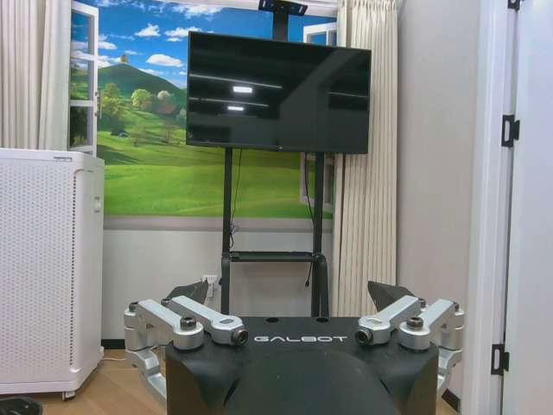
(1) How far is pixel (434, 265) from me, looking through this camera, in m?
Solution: 1.639 m
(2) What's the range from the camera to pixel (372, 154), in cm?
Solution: 191.6 cm
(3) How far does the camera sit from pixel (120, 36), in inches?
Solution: 73.4 in
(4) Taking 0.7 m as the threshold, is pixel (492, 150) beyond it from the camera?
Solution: yes
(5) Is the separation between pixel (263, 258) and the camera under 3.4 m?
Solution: yes
